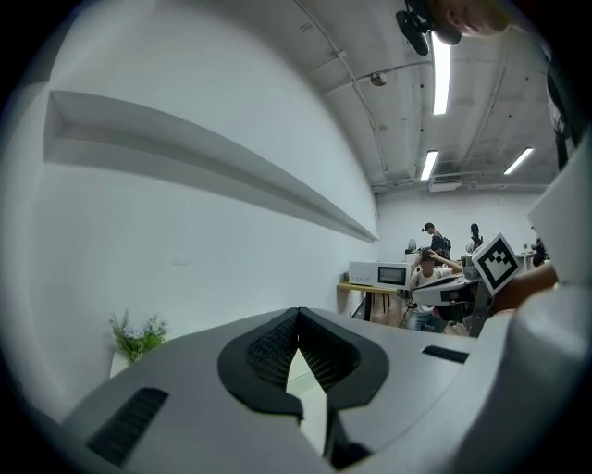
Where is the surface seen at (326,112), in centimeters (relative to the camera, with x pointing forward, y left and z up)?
(133.1, -36.3, 151.2)

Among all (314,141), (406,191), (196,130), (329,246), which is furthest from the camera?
(406,191)

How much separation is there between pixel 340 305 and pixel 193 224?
5.556 feet

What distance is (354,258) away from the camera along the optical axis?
215.8 centimetres

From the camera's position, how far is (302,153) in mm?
790

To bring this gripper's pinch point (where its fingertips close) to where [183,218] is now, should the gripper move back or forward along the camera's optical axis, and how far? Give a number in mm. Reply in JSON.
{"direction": "forward", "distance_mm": 313}

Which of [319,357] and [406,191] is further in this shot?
[406,191]

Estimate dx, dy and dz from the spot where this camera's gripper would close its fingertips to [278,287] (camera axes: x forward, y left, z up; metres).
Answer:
(0.671, 0.107, -0.238)

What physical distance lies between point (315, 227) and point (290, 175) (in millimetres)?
580

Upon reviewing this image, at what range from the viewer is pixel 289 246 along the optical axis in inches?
34.91

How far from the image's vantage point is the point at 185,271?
1.358ft

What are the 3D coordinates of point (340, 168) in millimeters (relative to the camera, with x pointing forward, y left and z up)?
(1413, -497, 771)

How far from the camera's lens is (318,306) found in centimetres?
112.8

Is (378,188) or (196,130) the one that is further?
(378,188)

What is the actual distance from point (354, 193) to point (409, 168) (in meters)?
3.03

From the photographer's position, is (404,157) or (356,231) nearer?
(356,231)

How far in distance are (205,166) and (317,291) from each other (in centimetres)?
114.3

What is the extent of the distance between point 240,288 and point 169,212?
0.42 meters

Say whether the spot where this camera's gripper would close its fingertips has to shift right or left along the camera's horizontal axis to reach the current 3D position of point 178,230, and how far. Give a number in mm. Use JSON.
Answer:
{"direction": "left", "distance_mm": 421}

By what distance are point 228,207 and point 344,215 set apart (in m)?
1.23

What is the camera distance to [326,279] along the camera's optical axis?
50.04 inches

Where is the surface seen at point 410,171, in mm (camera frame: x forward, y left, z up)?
(3194, -3354, 1934)

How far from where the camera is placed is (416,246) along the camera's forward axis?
373.3 cm

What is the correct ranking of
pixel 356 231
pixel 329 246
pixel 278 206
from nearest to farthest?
1. pixel 278 206
2. pixel 329 246
3. pixel 356 231

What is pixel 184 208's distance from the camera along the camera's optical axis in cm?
42.6

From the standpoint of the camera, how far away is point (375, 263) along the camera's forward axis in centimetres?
130.1

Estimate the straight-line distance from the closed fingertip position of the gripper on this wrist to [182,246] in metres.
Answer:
0.51
